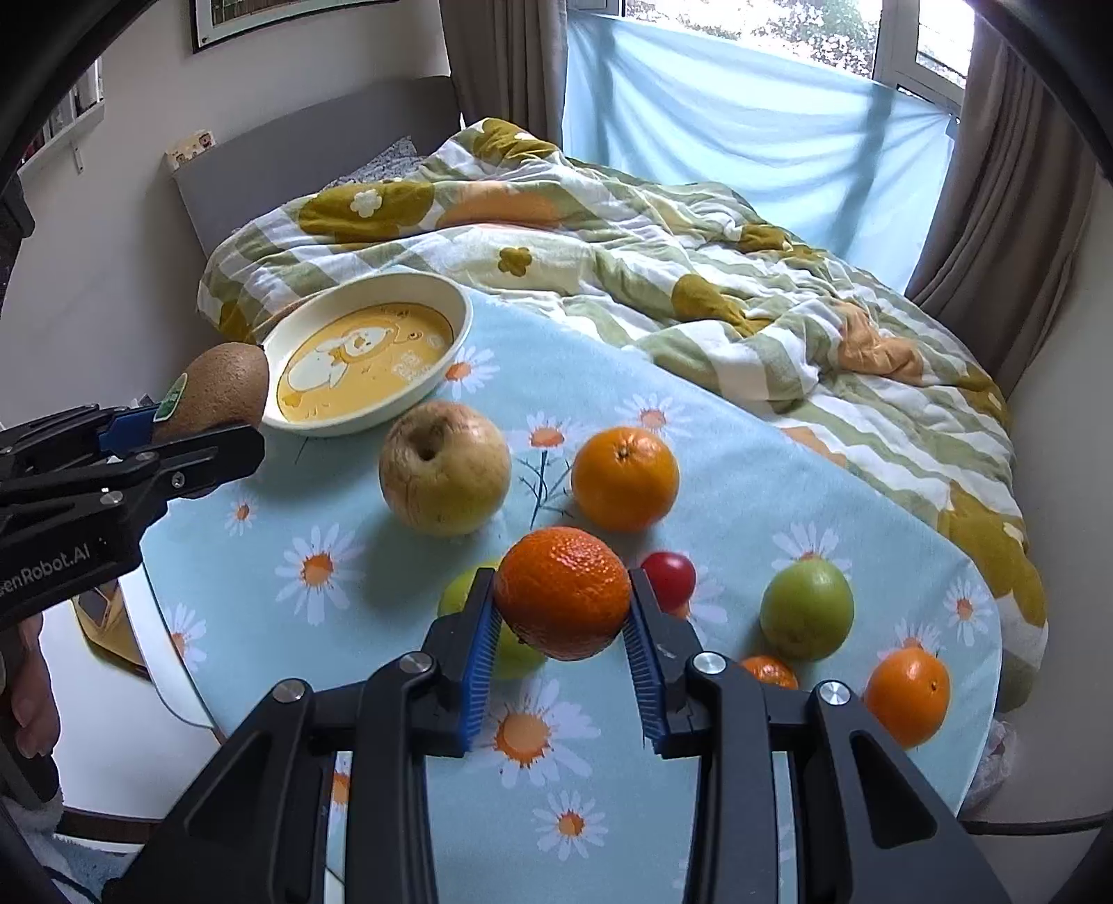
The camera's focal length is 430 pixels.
If I stand where the camera is, which way do I move my hand to go from the green fruit at (807, 609) to the yellow apple, left or right?
Left.
If a sideways scanning beam hits the yellow apple after the green fruit at (807, 609), is it travelling toward the right or left?
Left.
If depth is the z coordinate along the optical axis, pointing away from the lens, is the depth of the red cherry tomato at (668, 578) lower than that of the dark orange mandarin at (563, 592)?
No.
To get the yellow apple sharp after focusing on the dark orange mandarin at (563, 592), would the focus have to move farther out?
Yes.
